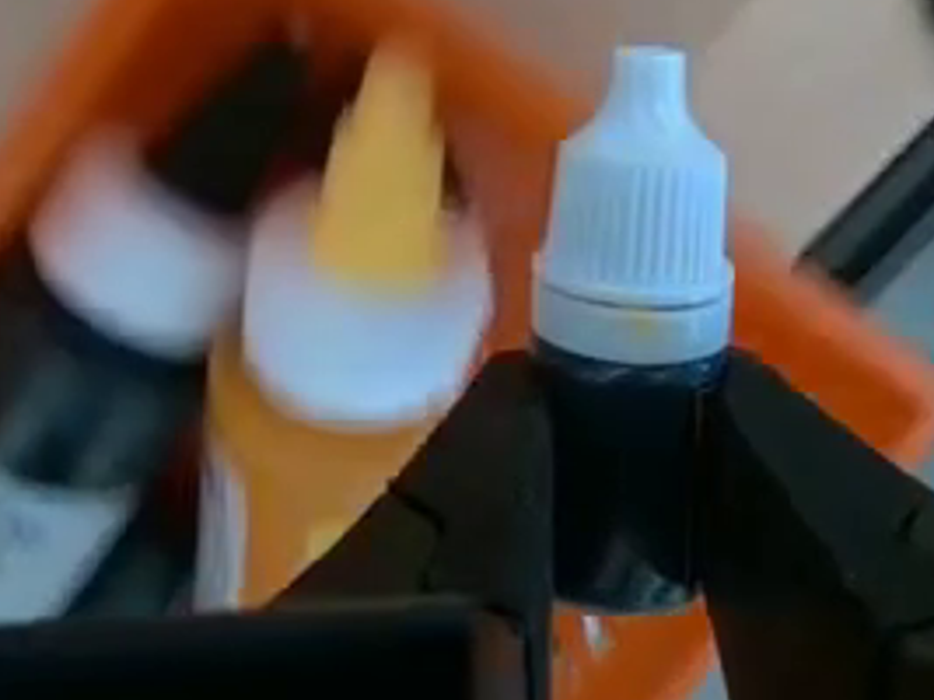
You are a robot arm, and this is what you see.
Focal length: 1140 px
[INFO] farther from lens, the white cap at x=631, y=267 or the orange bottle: orange bottle
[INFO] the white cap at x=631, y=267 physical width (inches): 0.6
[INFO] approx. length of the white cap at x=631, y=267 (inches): 1.0
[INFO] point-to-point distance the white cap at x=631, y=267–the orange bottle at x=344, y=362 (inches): 1.8
